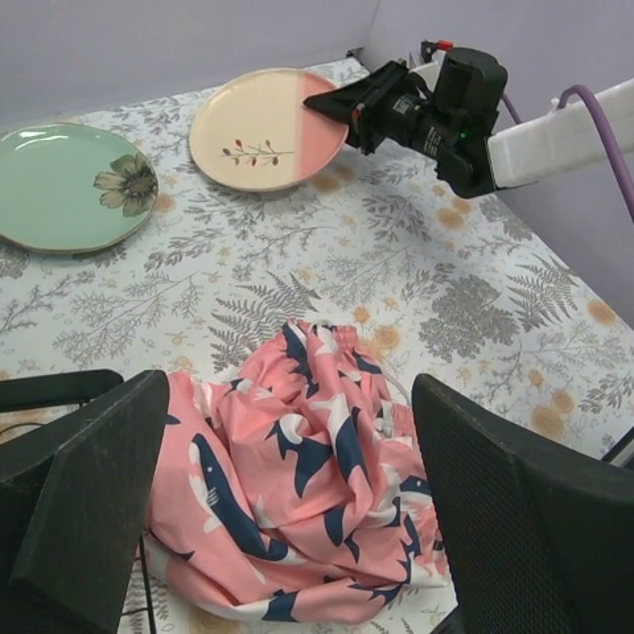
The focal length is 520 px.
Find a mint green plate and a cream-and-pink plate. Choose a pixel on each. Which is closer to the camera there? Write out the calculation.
Mint green plate: at (61, 188), depth ≈ 58.5 cm
Cream-and-pink plate: at (255, 138), depth ≈ 68.4 cm
Compare the depths: 58.5 < 68.4
Closer to the camera: mint green plate
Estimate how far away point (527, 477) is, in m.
0.077
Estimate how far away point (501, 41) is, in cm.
72.7
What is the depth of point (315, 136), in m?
0.676
